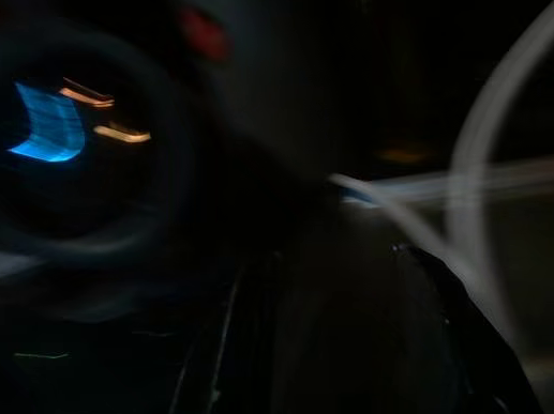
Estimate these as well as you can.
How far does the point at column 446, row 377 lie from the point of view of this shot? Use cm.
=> 6.9
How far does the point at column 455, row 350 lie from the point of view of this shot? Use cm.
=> 7.0
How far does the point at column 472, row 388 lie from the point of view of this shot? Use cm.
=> 6.5
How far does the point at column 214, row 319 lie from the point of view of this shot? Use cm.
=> 8.2
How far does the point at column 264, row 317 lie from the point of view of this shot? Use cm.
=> 8.0
